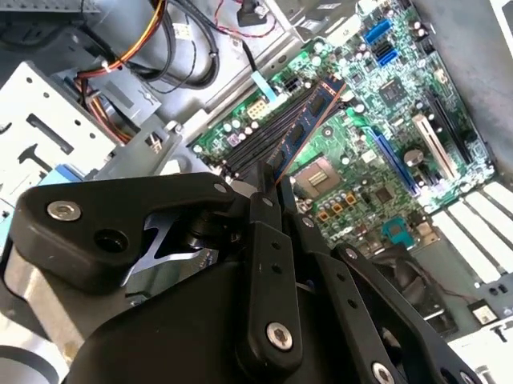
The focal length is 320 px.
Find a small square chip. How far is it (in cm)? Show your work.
Location: (393, 92)
Edge pixels: (386, 83), (399, 101)
Span in the image = sqrt((399 - 386)**2 + (101 - 83)**2) = 22 px
Physical span ~ 2.2 cm
Depth = focal length * physical span / span in the image = 320 * 2.2 / 22 = 32.0 cm
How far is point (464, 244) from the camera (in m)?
0.325
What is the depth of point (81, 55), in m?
0.259
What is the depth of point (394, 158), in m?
0.335
